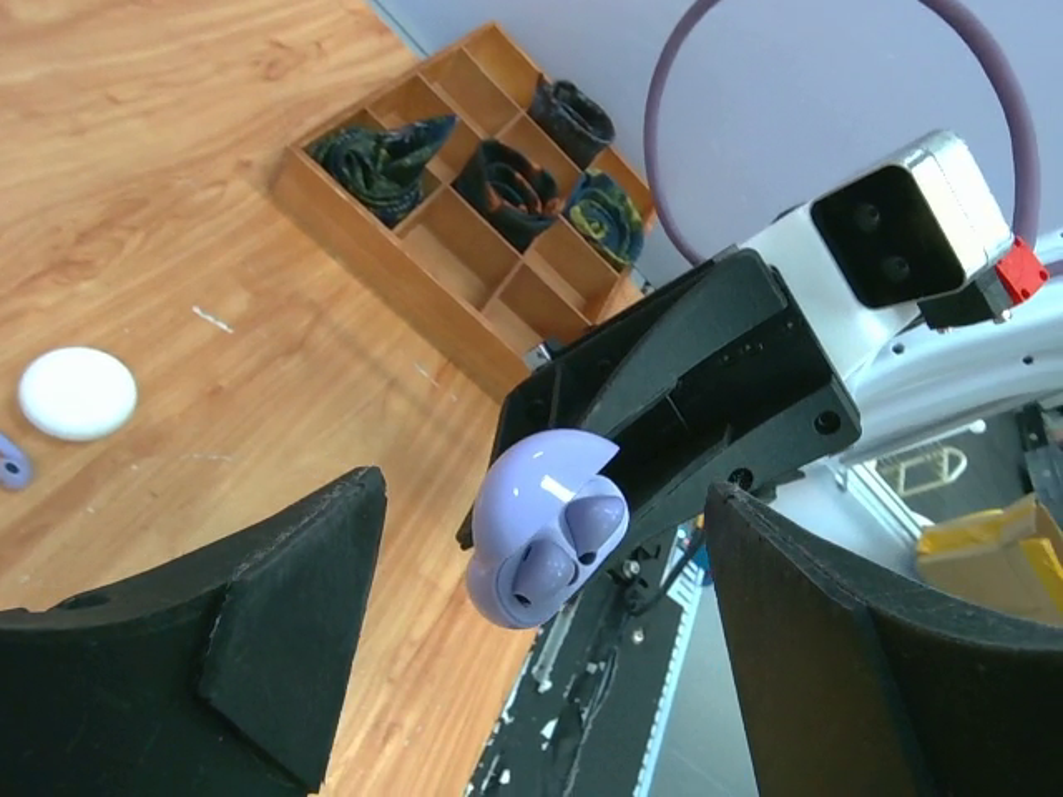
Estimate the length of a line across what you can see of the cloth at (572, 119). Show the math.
True span ~ 8.7 cm
Endpoints: (537, 85), (602, 149)
Apparent span = sqrt((602 - 537)**2 + (149 - 85)**2) = 91 px
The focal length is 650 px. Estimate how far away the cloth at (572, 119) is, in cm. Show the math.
Depth = focal length * true span / apparent span = 650 * 8.7 / 91 = 62.1 cm
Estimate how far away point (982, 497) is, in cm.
264.8
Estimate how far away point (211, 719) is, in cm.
7.5
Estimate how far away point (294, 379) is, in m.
0.417
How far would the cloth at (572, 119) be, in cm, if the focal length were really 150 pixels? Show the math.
Depth = focal length * true span / apparent span = 150 * 8.7 / 91 = 14.3 cm
